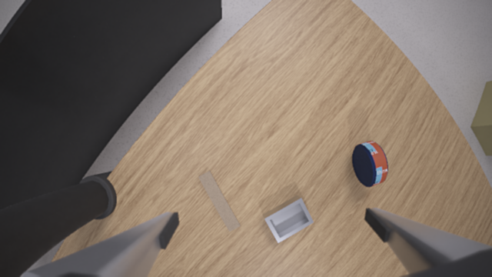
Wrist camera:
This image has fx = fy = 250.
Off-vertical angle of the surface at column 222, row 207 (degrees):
90
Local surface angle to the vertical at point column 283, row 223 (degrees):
90
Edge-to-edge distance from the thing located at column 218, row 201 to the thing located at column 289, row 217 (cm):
4.7
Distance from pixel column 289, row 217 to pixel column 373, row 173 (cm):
17.7
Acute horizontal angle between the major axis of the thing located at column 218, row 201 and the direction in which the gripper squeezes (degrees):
62
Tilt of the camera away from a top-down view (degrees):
4
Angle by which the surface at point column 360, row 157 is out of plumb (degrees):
0
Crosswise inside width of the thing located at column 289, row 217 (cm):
4.2
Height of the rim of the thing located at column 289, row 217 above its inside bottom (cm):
2.2
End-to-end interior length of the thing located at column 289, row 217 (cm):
6.3
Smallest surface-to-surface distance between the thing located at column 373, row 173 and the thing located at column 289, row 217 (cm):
11.9
